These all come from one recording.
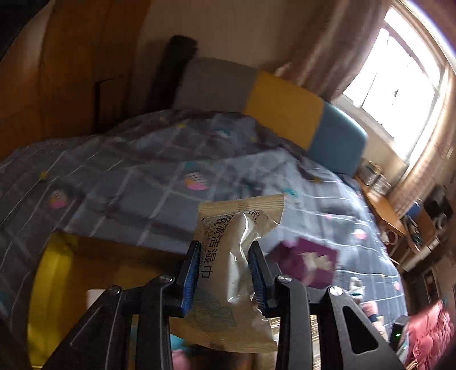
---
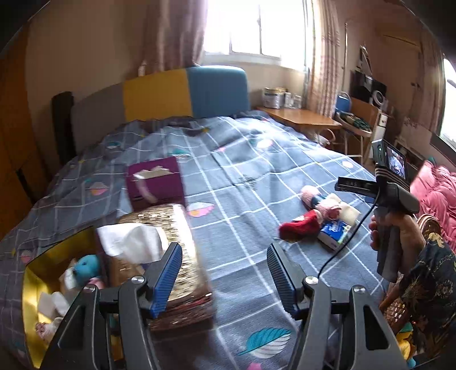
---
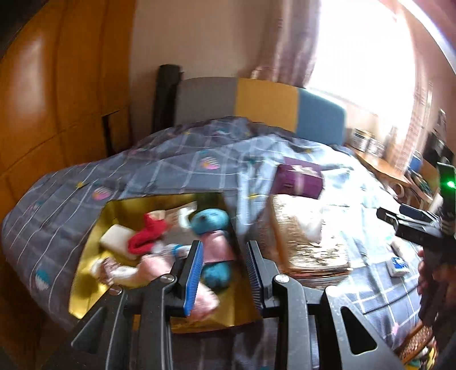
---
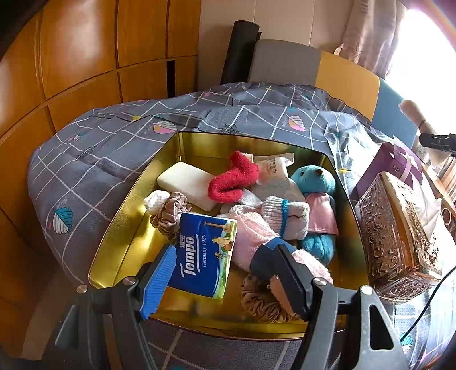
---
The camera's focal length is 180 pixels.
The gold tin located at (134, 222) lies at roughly 20.0 cm from the camera.
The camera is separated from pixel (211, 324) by 14.1 cm.
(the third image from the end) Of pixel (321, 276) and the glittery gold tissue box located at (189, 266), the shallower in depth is the glittery gold tissue box located at (189, 266).
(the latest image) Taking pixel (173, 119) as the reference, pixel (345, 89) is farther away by 23.1 cm.
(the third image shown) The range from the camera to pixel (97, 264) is 22.2 cm.
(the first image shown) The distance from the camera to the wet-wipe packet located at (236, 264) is 9.8 cm.
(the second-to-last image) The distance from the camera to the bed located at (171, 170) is 53.1 cm.
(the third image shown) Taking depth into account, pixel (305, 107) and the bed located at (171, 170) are 89.9 cm apart.
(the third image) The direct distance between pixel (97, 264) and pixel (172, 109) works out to 107.4 cm.
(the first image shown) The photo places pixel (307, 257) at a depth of 21.0 cm.
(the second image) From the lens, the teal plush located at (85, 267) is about 21.0 cm away.
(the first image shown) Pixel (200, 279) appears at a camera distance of 9.7 cm.
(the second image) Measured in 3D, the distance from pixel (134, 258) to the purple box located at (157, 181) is 14.4 cm.
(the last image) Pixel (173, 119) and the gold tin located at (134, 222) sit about 31.2 cm from each other.
